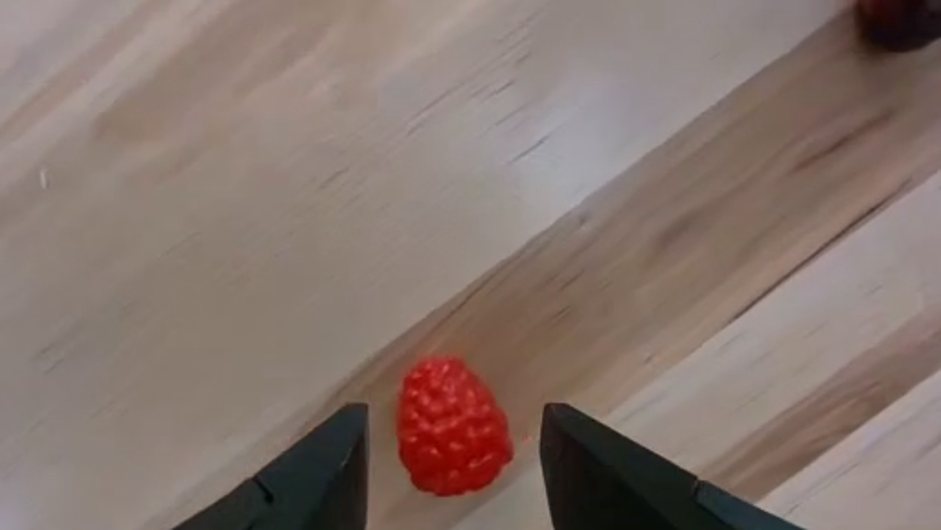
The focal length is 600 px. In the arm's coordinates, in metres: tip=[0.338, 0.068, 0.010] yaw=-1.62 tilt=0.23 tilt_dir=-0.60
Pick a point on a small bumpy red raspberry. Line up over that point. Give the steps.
Small bumpy red raspberry: pixel (451, 418)
Spot straight below the gripper: (459, 422)
Error right in the image: about -0.002 m
Error up in the image: about 0.001 m
Image right, in the arm's axes = (cos(yaw), sin(yaw)) = (cos(-1.62), sin(-1.62)) = (-0.049, -0.999)
Image up, in the arm's axes = (-sin(yaw), cos(yaw)) = (0.999, -0.049)
Move = error right * image right + error up * image up = -0.002 * (-0.049, -0.999) + 0.001 * (0.999, -0.049) = (0.001, 0.002) m
Goal = tip + move = (0.338, 0.068) + (0.001, 0.002) = (0.339, 0.070) m
Length of the move = sqrt(0.001^2 + 0.002^2) = 0.002 m
Lined up already (within 0.02 m)? 0.002 < 0.02, so yes
